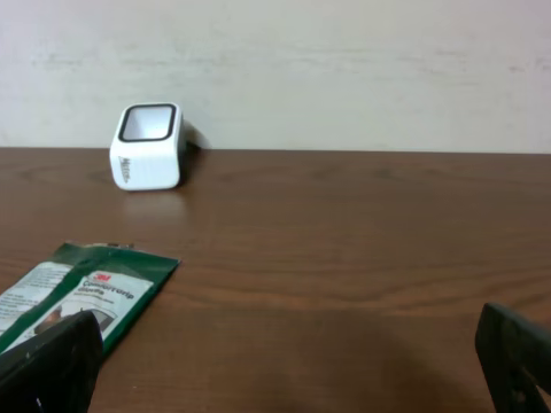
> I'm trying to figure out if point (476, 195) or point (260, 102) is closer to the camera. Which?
point (476, 195)
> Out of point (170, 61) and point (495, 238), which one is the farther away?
point (170, 61)
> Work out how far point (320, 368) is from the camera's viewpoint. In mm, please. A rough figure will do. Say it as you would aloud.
two hundred sixty-nine millimetres
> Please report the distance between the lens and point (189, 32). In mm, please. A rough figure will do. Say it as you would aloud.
five hundred thirty millimetres
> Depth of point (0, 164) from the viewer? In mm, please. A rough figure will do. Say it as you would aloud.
five hundred ninety-one millimetres
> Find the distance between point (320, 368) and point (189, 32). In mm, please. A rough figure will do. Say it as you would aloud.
four hundred seventy-six millimetres
